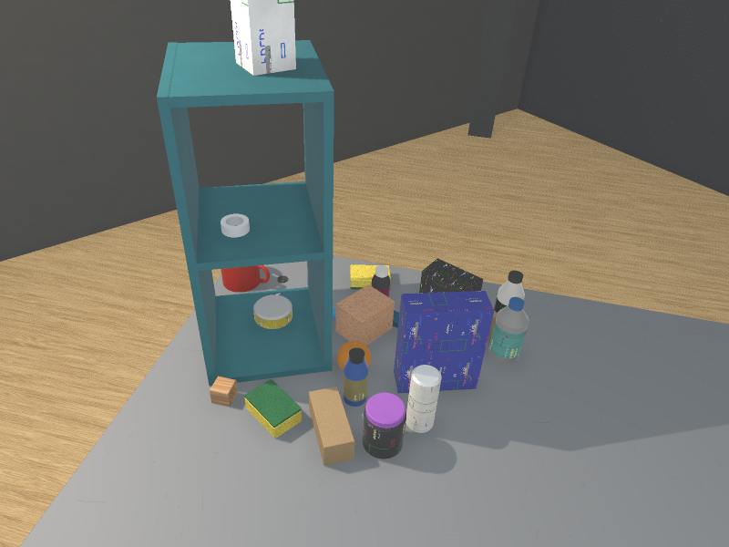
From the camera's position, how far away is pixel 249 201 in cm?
113.4

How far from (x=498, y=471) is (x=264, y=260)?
555 mm

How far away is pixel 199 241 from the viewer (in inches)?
40.10

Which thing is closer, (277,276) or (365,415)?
(365,415)

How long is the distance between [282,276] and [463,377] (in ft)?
1.756

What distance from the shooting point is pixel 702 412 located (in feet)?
3.737

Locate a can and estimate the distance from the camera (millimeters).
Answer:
(423, 397), 1009 millimeters

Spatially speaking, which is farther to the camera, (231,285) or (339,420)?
(231,285)

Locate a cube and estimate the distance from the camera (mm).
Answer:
[223,391], 1085 mm

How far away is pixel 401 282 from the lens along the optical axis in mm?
1439

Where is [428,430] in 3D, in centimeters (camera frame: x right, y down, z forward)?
(12.0, 29.4, 107.2)

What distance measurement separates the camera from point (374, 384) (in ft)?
3.820

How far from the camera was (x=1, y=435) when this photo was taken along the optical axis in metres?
2.147

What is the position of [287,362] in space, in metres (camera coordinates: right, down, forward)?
(-0.159, 0.183, 1.182)

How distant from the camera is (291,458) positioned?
101.8 cm

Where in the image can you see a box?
(331,426)

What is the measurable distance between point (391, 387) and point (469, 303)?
9.79 inches

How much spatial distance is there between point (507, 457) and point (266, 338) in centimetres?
54.5

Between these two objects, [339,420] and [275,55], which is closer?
[275,55]

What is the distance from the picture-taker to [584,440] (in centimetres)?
107.3
